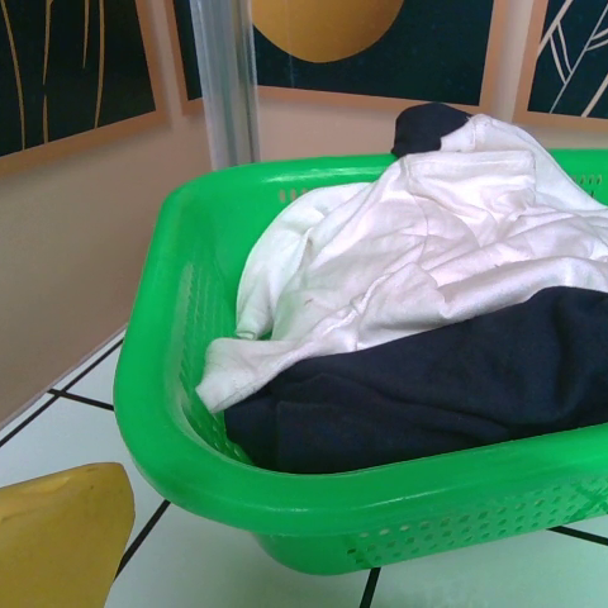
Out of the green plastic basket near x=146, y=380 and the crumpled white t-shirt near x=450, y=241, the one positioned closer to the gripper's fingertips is the green plastic basket.
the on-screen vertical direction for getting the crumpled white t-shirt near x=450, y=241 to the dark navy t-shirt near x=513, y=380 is down
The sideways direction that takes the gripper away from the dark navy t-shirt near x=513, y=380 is left.
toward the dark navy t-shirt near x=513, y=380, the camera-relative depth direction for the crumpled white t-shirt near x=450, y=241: closer
